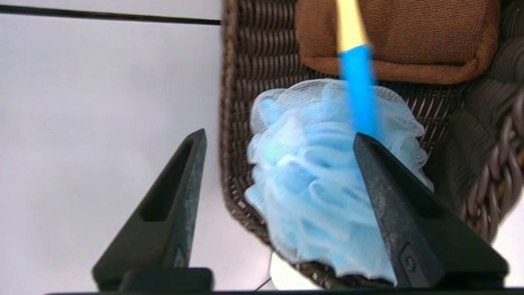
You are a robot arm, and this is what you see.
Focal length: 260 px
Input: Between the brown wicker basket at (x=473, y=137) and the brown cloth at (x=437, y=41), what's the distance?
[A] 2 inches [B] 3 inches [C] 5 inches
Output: [A]
